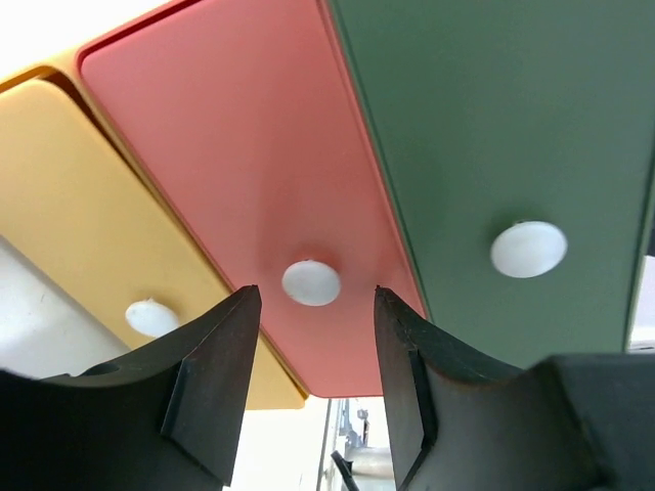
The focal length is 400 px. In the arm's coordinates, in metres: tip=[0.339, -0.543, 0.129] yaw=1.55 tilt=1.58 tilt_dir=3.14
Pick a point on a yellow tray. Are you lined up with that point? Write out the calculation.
Yellow tray: pixel (82, 194)
Spot straight below the gripper: (313, 295)
Gap right in the picture ≈ -0.063 m
Gap up in the picture ≈ 0.016 m
Picture right, in the arm's axes = (cos(yaw), sin(yaw)) = (cos(1.55), sin(1.55)) = (0.021, 1.000)
Picture up, in the arm's axes = (-sin(yaw), cos(yaw)) = (-1.000, 0.021)
Move = gap right × picture right + gap up × picture up = -0.063 × (0.021, 1.000) + 0.016 × (-1.000, 0.021) = (-0.017, -0.063) m
Goal = tip + move = (0.339, -0.543) + (-0.017, -0.063) = (0.322, -0.606) m
Length of the move = √((-0.017)² + (-0.063)²) = 0.065 m
Lined up (within 0.02 m)? 0.065 ≥ 0.02, so no
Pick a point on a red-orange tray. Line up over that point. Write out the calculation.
Red-orange tray: pixel (235, 153)
Spot straight below the gripper: (313, 295)
Gap right in the picture ≈ -0.057 m
Gap up in the picture ≈ 0.014 m
Picture right, in the arm's axes = (cos(yaw), sin(yaw)) = (cos(1.55), sin(1.55)) = (0.021, 1.000)
Picture up, in the arm's axes = (-sin(yaw), cos(yaw)) = (-1.000, 0.021)
Move = gap right × picture right + gap up × picture up = -0.057 × (0.021, 1.000) + 0.014 × (-1.000, 0.021) = (-0.015, -0.057) m
Goal = tip + move = (0.339, -0.543) + (-0.015, -0.057) = (0.324, -0.600) m
Length of the move = √((-0.015)² + (-0.057)²) = 0.059 m
Lined up before moving (within 0.02 m)? 0.059 ≥ 0.02, so no
